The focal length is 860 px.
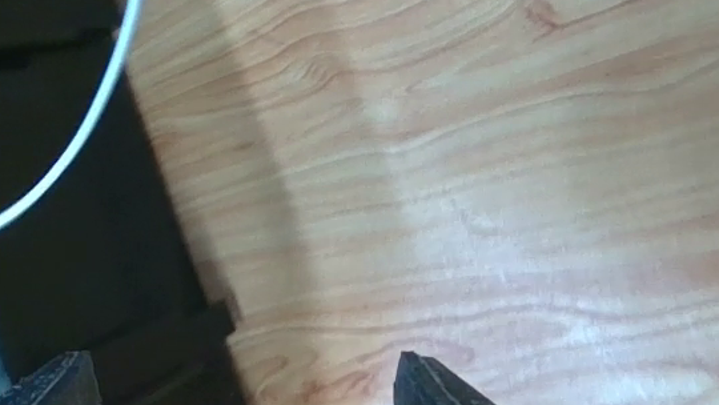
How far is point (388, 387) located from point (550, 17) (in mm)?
96

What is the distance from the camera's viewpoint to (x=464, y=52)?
0.617 ft

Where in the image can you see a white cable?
(5, 215)

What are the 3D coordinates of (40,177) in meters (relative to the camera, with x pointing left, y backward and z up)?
(0.074, -0.192, 0.006)

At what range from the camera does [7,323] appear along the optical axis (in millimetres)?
171

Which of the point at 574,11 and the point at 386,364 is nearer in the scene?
the point at 574,11

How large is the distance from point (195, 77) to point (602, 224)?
10.8 cm

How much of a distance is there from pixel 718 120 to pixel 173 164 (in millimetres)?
135

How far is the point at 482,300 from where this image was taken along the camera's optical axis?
0.199 m

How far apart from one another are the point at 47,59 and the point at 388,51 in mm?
82

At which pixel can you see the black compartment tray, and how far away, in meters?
(65,275), 0.191 meters

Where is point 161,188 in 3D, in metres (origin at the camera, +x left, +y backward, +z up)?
(0.055, -0.234, 0.004)

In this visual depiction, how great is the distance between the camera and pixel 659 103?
0.565ft

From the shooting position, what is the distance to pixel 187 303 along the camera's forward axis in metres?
0.228

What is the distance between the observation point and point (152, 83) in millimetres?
232

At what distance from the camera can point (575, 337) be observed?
0.624 ft

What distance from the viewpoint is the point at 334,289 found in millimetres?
218

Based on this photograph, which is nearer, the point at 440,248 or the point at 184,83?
the point at 440,248

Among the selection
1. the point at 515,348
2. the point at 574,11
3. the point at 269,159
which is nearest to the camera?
the point at 574,11
